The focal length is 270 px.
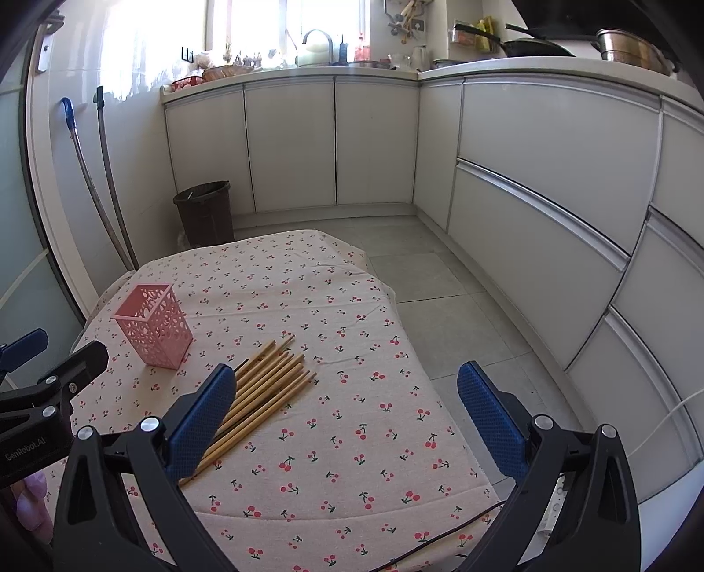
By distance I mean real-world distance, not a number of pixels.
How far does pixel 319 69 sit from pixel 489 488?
1.375m

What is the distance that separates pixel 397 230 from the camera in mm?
1273

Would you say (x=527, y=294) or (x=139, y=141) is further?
(x=139, y=141)

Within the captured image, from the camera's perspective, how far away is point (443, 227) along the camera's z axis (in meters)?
1.087

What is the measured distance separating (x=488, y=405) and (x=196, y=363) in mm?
369

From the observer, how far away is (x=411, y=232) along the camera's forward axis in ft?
4.138

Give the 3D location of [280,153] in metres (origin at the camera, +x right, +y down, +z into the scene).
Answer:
(-0.302, -0.629, 1.102)

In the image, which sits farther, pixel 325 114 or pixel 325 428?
pixel 325 114

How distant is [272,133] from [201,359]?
1.073 metres

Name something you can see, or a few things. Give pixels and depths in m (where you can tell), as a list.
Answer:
- chopsticks (264, 392): 0.295 m
- cable (441, 537)
- holder (154, 326): 0.272 m
- tiled floor (449, 304): 0.835 m

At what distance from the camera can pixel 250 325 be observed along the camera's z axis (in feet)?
1.295

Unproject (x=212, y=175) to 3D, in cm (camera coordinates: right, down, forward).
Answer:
(-63.9, -54.8, 109.4)

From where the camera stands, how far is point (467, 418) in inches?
20.41

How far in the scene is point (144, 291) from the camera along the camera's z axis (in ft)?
1.036

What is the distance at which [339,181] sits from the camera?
48.88 inches

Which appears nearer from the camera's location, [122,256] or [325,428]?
[325,428]

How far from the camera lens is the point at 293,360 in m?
0.334

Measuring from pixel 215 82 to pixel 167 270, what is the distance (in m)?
0.931
